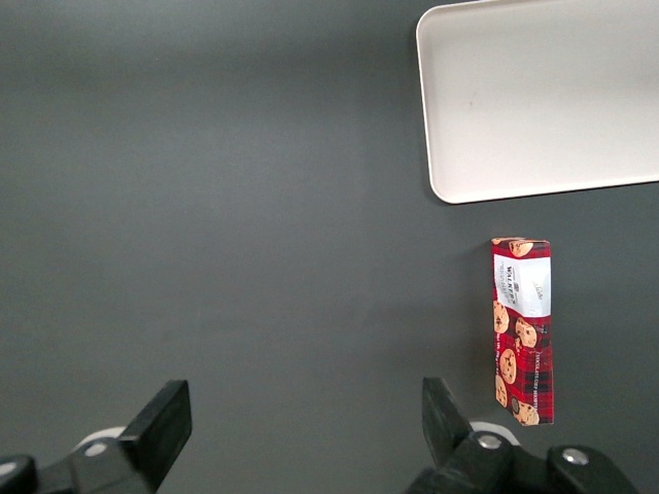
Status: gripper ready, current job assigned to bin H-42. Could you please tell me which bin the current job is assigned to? The current job is assigned to bin H-42.
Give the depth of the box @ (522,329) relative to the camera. about 49.7 cm
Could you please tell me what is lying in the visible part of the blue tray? The tray is actually white rather than blue, and the part in view looks empty.
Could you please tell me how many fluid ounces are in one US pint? 16 US fluid ounces
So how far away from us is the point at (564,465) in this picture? about 9.1 cm
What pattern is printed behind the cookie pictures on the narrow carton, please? Plaid
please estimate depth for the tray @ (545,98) about 54.9 cm
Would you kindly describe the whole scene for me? A plain dark grey surface fills most of the view, with part of a white tray at the top right. Below the tray lies a narrow red carton with pictures of cookies on it. Two black gripper fingers reach in from the bottom edge.
